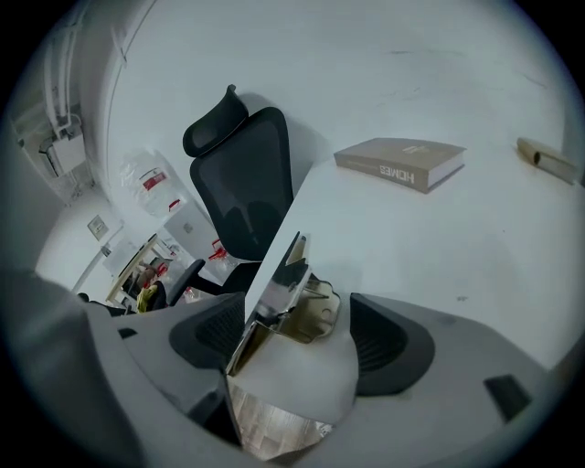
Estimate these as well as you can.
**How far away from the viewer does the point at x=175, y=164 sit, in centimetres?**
~72.9 centimetres.

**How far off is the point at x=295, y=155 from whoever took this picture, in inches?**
~21.7 inches.

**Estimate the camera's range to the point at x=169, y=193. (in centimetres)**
~79.9 centimetres.

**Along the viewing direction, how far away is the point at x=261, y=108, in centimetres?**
~43.8 centimetres.

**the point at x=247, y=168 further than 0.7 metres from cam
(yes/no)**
No.

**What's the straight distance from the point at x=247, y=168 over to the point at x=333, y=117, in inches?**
~14.8 inches.

